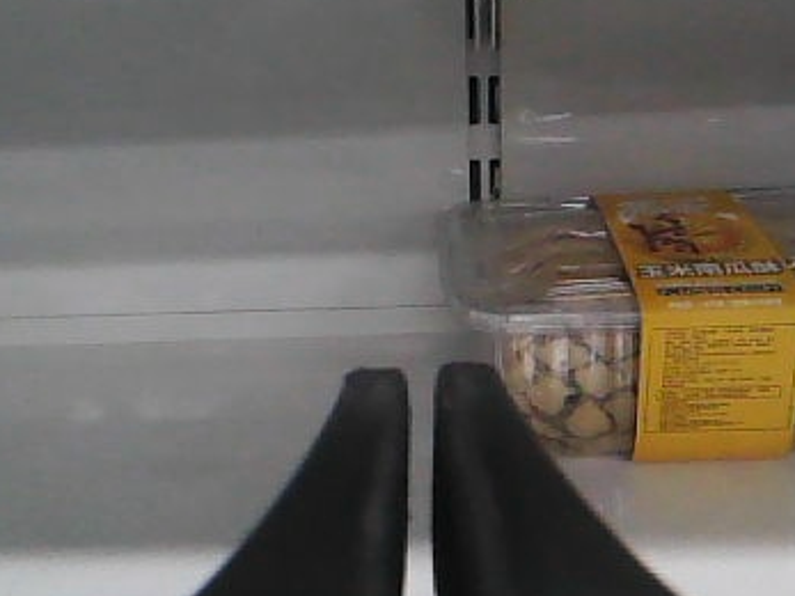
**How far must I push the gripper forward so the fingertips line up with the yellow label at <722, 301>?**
Roughly 34.2cm ahead of the tips.

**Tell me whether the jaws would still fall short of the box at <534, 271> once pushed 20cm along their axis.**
yes

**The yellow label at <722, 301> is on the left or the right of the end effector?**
For the yellow label at <722, 301>, it's right.

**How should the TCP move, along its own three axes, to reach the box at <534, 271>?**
In the end effector's own frame, reaching the box at <534, 271> takes a move of 6.4cm to the right, 17.3cm down and 39.4cm forward.

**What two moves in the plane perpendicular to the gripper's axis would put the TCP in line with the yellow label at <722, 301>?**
The gripper should go 14.0cm to the right and 16.2cm down.

